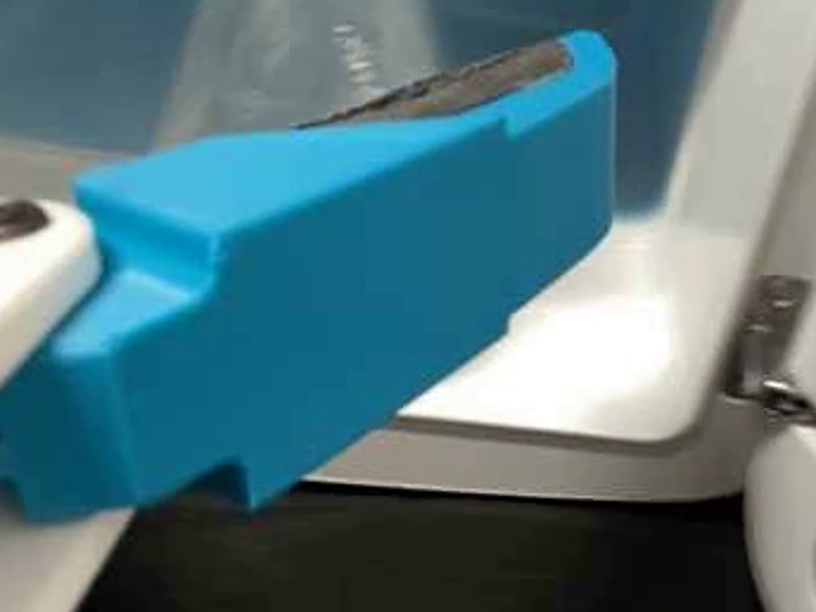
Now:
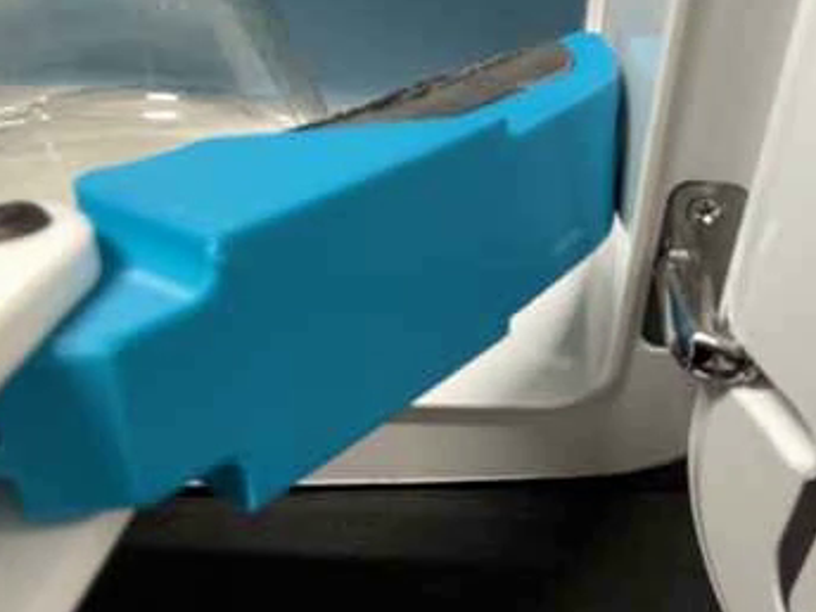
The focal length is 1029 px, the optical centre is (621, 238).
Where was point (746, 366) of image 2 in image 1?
[804, 408]
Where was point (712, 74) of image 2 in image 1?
[799, 200]
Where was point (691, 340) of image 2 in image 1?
[762, 386]
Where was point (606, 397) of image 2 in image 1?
[691, 434]
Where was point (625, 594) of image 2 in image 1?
[688, 592]
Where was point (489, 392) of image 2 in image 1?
[599, 424]
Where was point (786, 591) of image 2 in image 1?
out of view
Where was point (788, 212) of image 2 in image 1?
out of view
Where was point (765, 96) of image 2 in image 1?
out of view
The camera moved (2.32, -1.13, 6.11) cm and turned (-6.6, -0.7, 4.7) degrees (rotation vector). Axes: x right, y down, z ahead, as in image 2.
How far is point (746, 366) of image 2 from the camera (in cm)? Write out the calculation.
Same point in image 1: (804, 408)
Lens distortion: small
With the camera's turn undone = (804, 408) rotated by (6.6, 0.7, -4.7) degrees = (823, 273)
Shift in y = 273 − 366 = -93 px
Pixels from centre = 273 − 238 = 35 px
Depth = (focal length × move down − pixels from centre × move ahead) / shift = (1029 × (-1.13) − 35 × 6.11) / (-93) = (-1162.77 − 213.85) / (-93) = -1376.62 / (-93) = 14.8 cm
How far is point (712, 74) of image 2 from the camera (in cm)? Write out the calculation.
Same point in image 1: (799, 200)
Lens distortion: small
With the camera's turn undone = (799, 200) rotated by (6.6, 0.7, -4.7) degrees = (805, 65)
Shift in x = 805 − 712 = 93 px
Pixels from centre = 805 − 621 = 184 px
Depth = (focal length × move right − pixels from centre × move ahead) / shift = (1029 × 2.32 − 184 × 6.11) / 93 = (2387.28 − 1124.24) / 93 = 1263.04 / 93 = 13.6 cm
